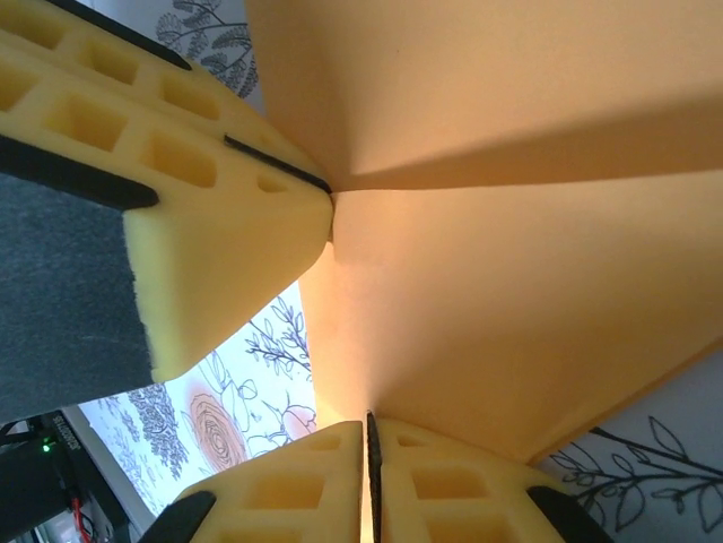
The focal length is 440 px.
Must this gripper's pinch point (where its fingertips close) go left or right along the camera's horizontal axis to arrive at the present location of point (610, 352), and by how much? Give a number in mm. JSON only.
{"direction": "right", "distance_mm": 32}

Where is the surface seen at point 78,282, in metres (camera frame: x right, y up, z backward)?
(-0.035, -0.001, -0.053)

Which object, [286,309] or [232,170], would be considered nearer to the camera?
[232,170]

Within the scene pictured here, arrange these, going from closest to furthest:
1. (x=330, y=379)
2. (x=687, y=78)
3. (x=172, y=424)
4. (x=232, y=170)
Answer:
(x=687, y=78), (x=232, y=170), (x=330, y=379), (x=172, y=424)

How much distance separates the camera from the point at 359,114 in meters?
0.077

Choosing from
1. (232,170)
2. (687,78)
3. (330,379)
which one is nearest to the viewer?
(687,78)

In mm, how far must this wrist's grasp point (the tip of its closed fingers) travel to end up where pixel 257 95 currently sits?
77

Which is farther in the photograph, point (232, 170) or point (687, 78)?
point (232, 170)

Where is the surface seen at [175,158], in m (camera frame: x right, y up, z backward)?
(-0.028, 0.017, -0.066)

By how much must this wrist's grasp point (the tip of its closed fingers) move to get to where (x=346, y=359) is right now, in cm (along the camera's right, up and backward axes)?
(-0.5, 1.7, -0.1)

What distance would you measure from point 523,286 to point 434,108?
0.030 meters

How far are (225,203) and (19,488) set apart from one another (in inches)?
14.96

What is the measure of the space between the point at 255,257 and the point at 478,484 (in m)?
0.049

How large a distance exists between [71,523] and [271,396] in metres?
0.351

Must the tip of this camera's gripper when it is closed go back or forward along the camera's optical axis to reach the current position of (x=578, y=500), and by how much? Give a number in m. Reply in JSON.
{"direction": "back", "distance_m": 0.025}

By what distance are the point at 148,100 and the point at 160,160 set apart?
1.1cm

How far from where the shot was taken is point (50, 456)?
1.092 ft

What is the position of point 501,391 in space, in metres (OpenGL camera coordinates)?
(0.022, -0.019, -0.071)

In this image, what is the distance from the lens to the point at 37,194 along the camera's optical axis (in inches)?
1.77

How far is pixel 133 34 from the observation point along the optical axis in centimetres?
8.0

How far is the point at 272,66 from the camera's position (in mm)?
89

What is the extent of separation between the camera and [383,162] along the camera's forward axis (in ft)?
0.251

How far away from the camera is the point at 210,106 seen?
0.080m

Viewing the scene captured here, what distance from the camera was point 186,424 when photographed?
17.3 centimetres

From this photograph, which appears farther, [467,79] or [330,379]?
[330,379]

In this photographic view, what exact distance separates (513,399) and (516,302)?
16 millimetres

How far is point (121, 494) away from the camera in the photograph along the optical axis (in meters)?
0.291
